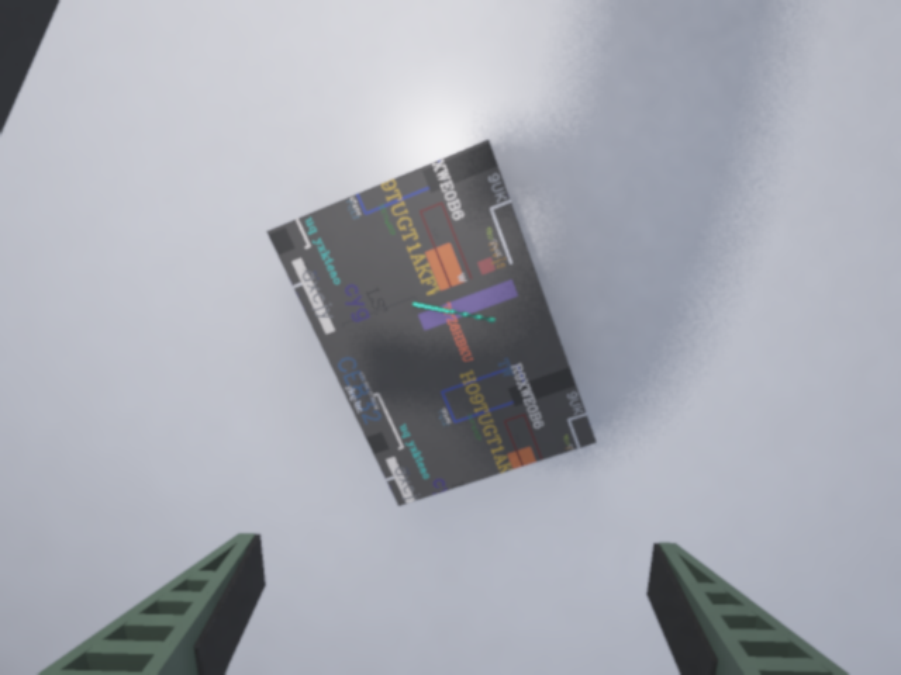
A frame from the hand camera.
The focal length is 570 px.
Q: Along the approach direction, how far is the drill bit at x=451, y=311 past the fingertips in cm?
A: 21.1
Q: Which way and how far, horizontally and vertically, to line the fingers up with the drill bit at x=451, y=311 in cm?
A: left: 0.5, up: 0.5
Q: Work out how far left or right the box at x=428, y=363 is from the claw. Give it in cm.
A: left: 1.9
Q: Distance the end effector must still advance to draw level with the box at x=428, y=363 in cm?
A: 21.4
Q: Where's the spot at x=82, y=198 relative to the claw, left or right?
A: left
